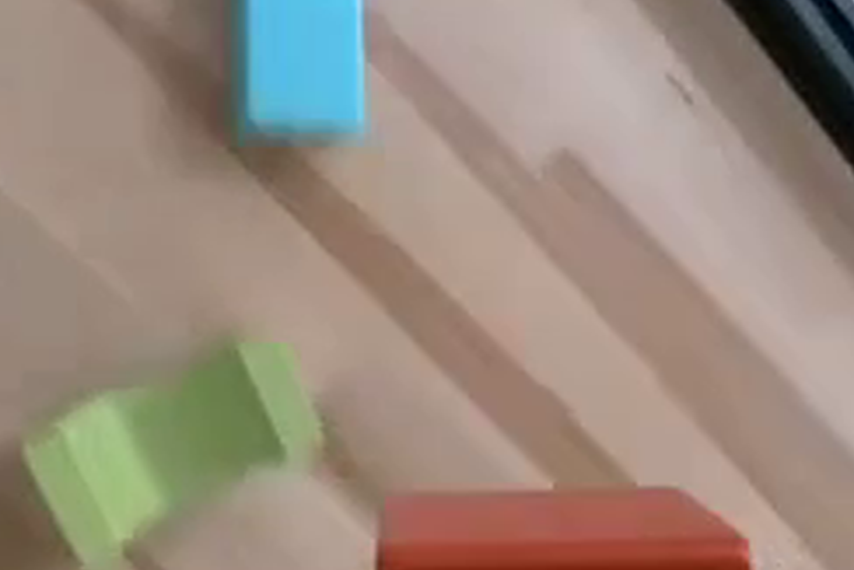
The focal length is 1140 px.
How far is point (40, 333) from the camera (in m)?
0.26
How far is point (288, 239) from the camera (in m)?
0.28
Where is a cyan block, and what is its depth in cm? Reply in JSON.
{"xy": [299, 43], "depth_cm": 26.7}
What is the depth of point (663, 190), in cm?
32.7
